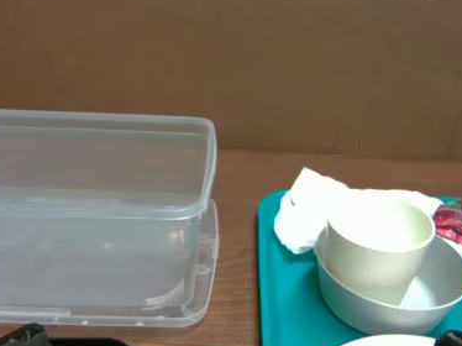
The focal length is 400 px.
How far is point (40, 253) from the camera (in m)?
0.284
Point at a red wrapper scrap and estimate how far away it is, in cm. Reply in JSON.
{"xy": [456, 223], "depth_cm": 40.3}
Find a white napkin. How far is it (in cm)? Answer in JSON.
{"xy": [315, 193], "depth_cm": 44.8}
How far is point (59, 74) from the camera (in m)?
0.574
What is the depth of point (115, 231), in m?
0.269
